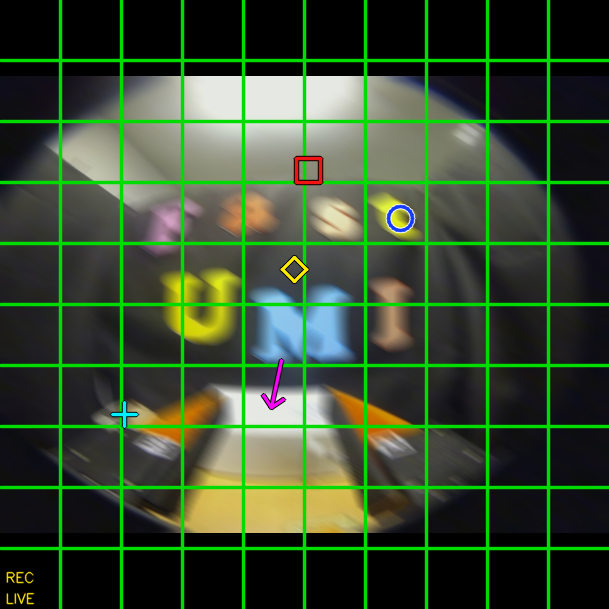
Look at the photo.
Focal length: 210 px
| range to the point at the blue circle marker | 87.8 cm |
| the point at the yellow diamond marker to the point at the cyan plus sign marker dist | 87.5 cm |
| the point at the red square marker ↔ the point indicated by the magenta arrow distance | 232.8 cm |
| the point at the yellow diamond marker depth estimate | 79.3 cm |
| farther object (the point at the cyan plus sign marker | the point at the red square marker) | The point at the red square marker |
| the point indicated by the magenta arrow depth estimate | 49.0 cm |
